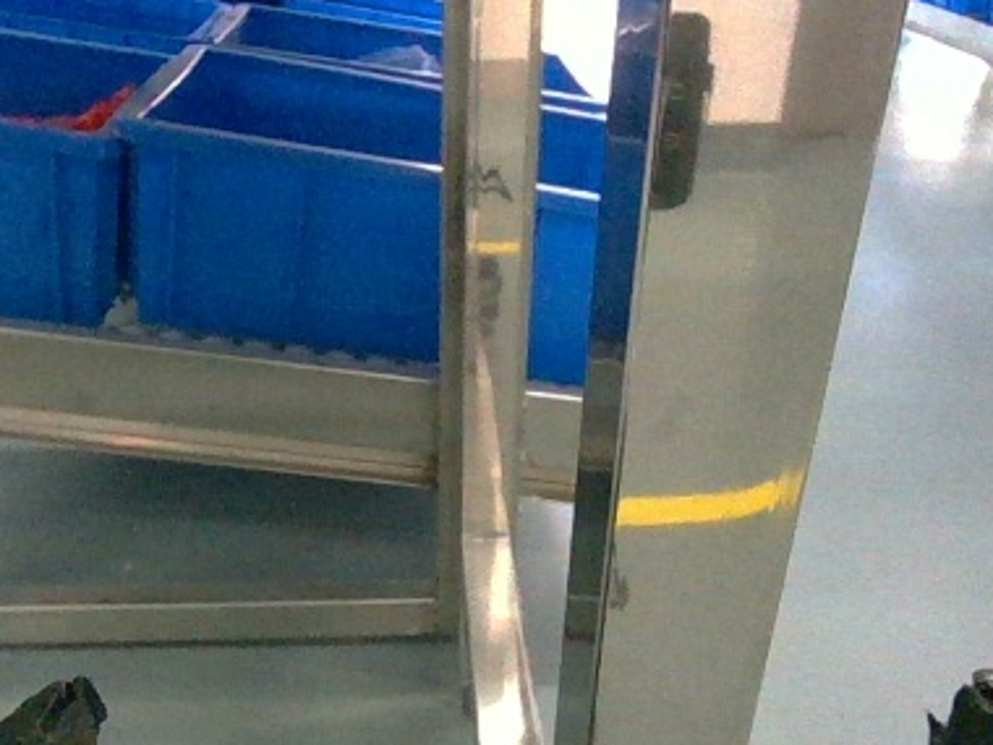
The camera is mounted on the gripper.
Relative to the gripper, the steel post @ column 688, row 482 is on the right.
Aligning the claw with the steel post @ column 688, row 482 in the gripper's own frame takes 4.2 cm right and 3.2 cm down.
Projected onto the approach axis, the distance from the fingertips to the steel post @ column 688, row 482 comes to 9.8 cm.
